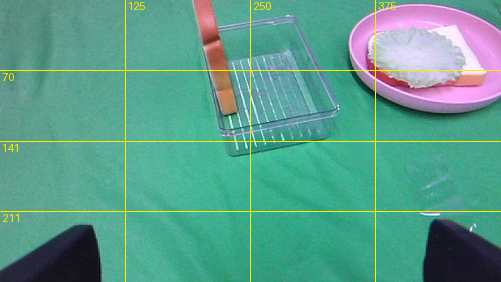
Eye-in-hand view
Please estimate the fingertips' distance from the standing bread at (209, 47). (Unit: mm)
338 mm
